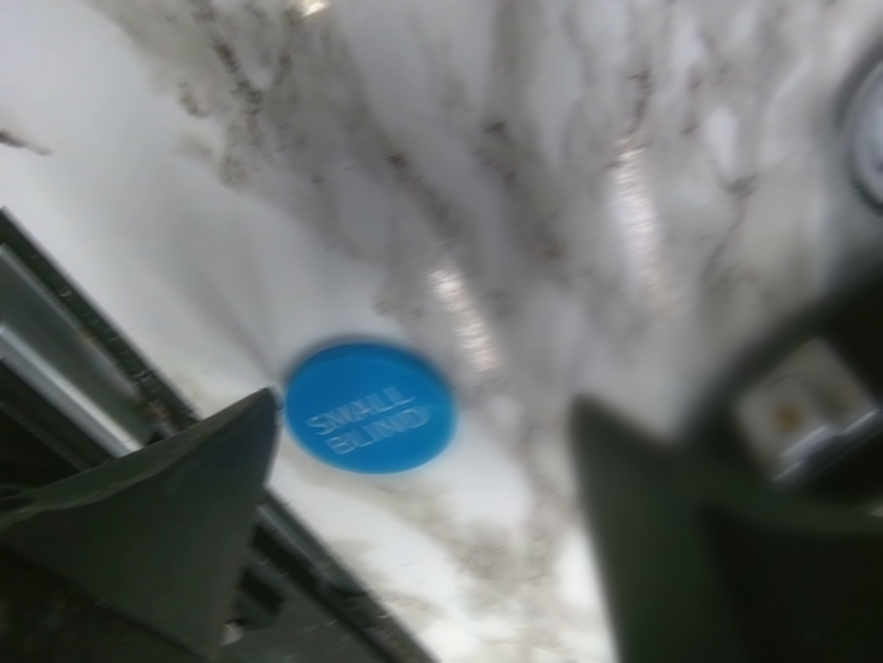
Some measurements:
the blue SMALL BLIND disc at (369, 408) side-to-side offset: 0.015 m left
